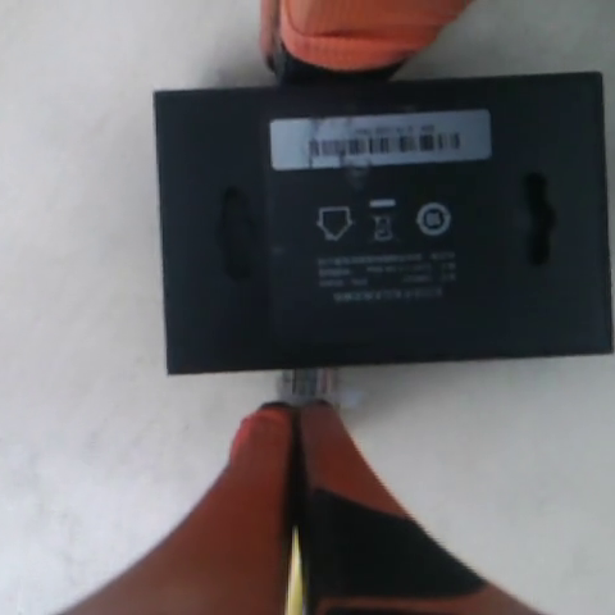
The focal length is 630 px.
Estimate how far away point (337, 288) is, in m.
0.103
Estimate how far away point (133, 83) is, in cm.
13.3
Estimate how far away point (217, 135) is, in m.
0.104
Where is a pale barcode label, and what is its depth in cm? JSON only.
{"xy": [443, 135], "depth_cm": 10.3}
